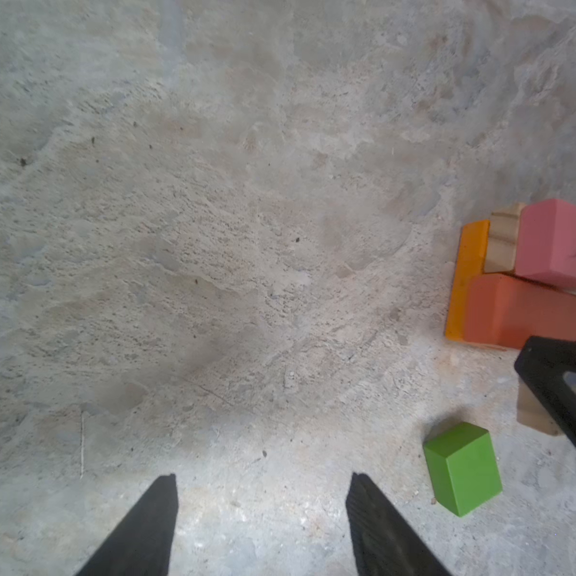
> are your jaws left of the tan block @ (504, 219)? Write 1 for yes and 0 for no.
1
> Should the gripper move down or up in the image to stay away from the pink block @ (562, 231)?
down
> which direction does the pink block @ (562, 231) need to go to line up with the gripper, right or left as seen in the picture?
left
